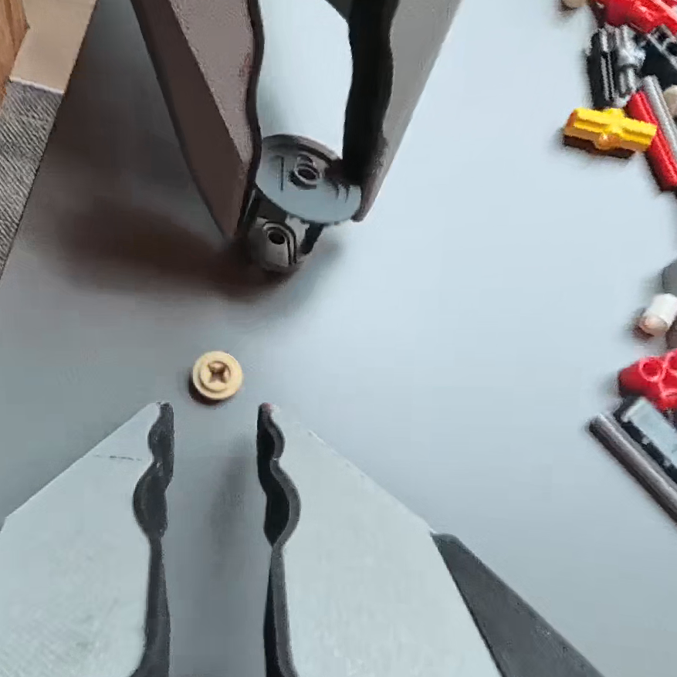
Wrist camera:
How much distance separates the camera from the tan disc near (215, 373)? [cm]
16.2 cm
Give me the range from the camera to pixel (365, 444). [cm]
16.7 cm
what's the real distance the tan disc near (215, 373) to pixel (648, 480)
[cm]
12.0 cm
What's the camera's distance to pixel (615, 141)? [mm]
222 mm
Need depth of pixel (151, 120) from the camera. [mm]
187 mm
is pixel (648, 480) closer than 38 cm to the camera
Yes
